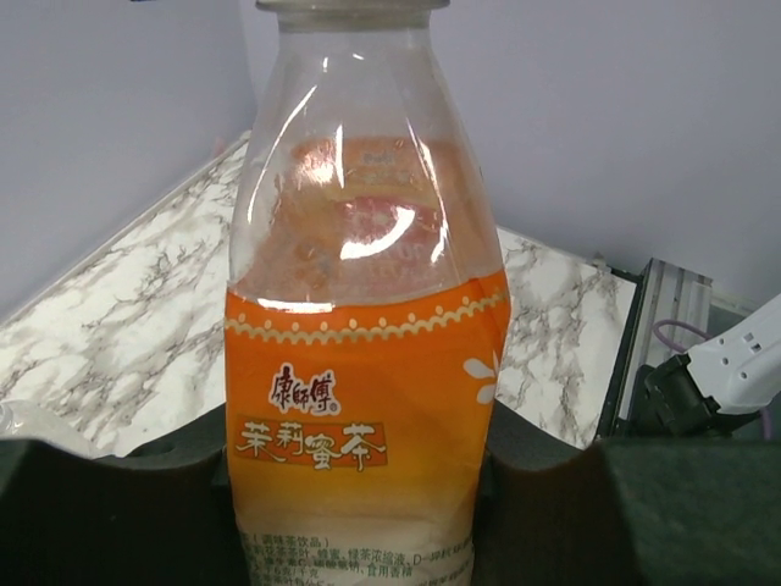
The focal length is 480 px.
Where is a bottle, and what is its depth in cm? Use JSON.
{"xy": [367, 305], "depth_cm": 7.0}
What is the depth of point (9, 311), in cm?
61.5
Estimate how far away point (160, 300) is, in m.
0.643
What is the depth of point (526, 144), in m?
0.709
